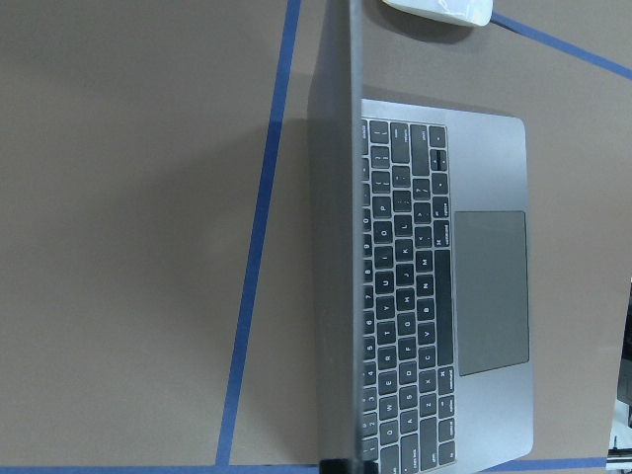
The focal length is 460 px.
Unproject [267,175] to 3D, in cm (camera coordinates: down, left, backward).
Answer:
(-4.7, 3.6, -33.9)

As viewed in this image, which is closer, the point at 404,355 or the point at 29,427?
the point at 29,427

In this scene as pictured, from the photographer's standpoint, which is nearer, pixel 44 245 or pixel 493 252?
pixel 44 245

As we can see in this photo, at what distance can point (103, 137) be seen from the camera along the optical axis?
0.300m

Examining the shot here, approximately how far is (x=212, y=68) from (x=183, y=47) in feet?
0.077

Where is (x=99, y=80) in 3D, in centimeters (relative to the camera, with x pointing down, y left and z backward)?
(-10.4, 14.2, -29.9)

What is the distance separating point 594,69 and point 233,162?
0.374m

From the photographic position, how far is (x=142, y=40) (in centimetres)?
30.8

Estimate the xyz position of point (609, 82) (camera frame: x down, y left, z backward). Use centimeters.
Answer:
(-15.7, -29.5, -45.9)

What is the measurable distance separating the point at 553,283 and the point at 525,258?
0.151 feet

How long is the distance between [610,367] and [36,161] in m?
0.537

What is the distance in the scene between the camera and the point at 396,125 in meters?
0.360

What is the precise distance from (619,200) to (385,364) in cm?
30.9

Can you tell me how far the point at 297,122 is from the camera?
347 millimetres

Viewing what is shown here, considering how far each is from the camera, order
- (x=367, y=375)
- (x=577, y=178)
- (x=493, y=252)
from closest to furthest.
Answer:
1. (x=367, y=375)
2. (x=493, y=252)
3. (x=577, y=178)

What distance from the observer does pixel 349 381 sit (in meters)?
0.165

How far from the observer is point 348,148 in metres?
0.159

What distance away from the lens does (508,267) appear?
407 millimetres

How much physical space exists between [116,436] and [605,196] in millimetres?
483

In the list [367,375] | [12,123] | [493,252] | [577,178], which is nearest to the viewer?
[12,123]

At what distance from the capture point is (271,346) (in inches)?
13.41

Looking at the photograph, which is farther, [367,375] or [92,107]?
[367,375]

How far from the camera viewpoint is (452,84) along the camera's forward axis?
0.393 meters
